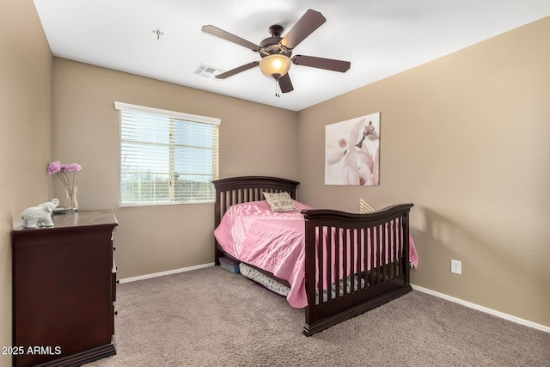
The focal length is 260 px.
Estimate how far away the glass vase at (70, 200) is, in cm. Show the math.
Edge pixels: (73, 186), (73, 211)
Real size ≈ 25.0 cm
Size in pixels = 211 - 186 = 25 px
Depth = focal length * real size / size in pixels = 260 * 25.0 / 25 = 260.0 cm
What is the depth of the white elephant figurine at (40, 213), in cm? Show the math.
Edge pixels: (22, 226), (58, 200)
Real size ≈ 26.8 cm
Size in pixels = sqrt((58 - 22)^2 + (226 - 200)^2) = 44 px
Depth = focal length * real size / size in pixels = 260 * 26.8 / 44 = 158.4 cm
